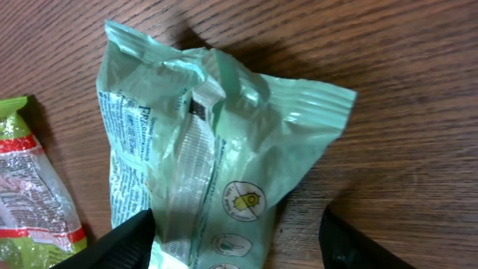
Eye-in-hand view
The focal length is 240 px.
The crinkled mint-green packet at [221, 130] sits 0.045 meters from the gripper's fingertips.
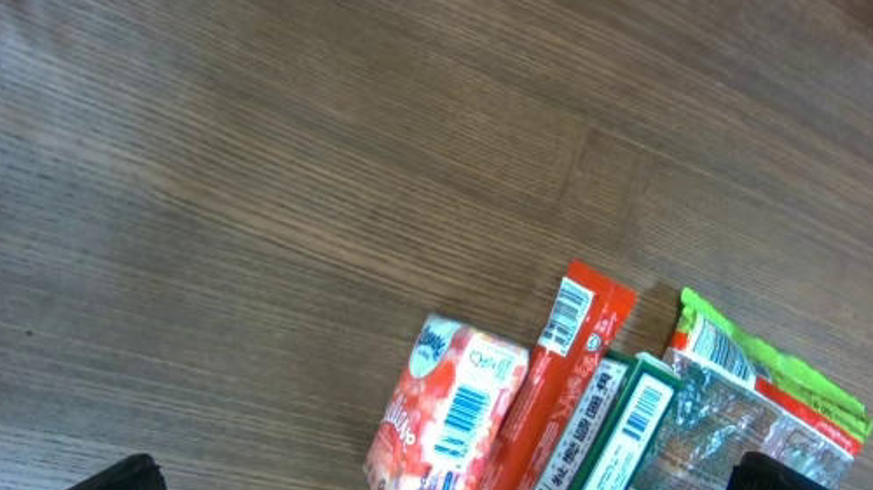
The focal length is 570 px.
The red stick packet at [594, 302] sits 0.173 meters from the gripper's fingertips.
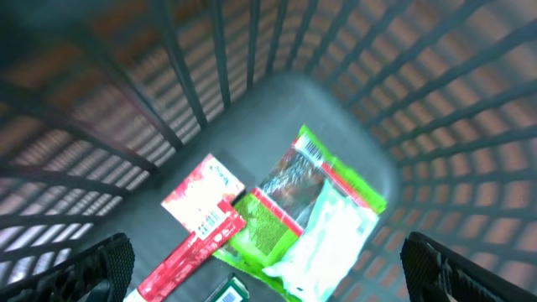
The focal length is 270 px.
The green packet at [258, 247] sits 0.216 meters from the gripper's fingertips.
